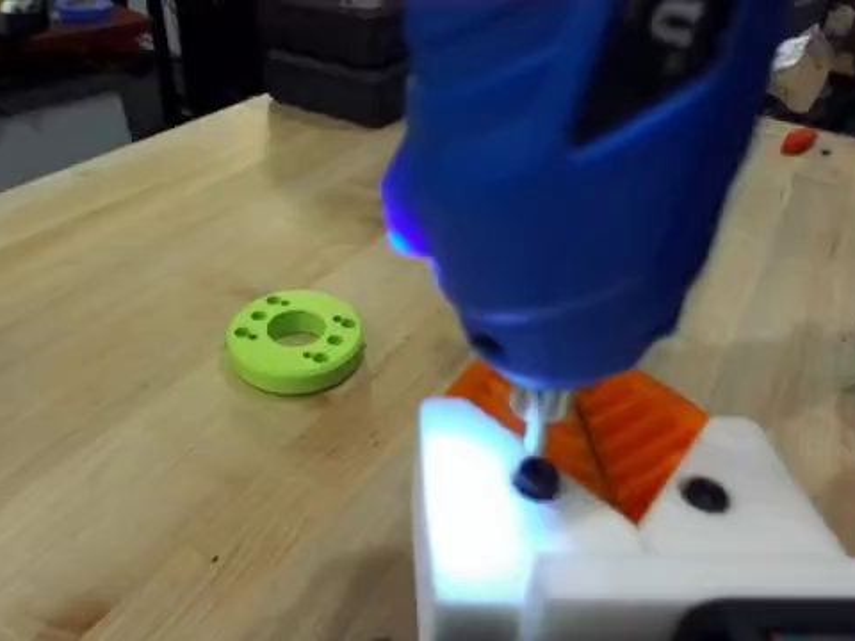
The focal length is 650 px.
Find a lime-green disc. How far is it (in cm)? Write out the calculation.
Position in the image: (294, 335)
Endpoints: (227, 342), (362, 342)
Size in the image = 362 − 227 = 135 px
Real size ≈ 8.6 cm
Distance from the camera = focal length × real size / size in the image = 650 × 8.6 / 135 = 41.4 cm
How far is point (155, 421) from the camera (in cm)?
38.2
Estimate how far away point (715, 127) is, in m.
0.09
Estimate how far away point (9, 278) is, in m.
0.49
